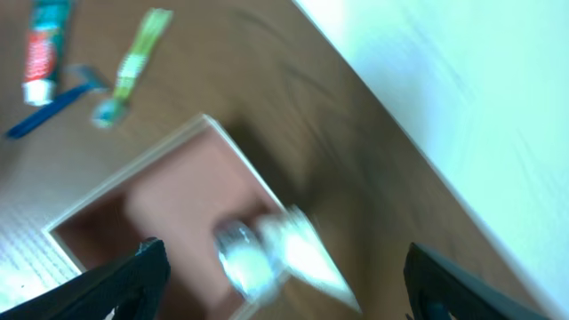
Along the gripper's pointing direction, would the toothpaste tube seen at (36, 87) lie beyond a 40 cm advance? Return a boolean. false
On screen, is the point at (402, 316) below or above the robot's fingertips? below
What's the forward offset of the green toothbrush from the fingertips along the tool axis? 29.4 cm
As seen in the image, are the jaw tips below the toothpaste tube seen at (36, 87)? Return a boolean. true
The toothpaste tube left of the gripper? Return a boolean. true
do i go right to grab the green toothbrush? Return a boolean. false
